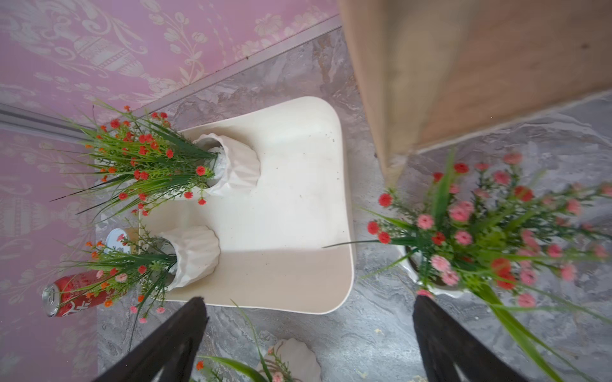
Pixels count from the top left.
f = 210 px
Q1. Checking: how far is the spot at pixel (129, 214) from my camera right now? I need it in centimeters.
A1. roughly 50 centimeters

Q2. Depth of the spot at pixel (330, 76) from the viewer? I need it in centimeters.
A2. roughly 35 centimeters

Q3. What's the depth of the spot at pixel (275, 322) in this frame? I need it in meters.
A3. roughly 0.36 meters

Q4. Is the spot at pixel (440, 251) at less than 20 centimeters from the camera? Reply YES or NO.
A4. YES

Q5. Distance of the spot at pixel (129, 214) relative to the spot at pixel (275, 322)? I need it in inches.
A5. roughly 16 inches

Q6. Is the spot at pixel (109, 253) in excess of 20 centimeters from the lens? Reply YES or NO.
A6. YES

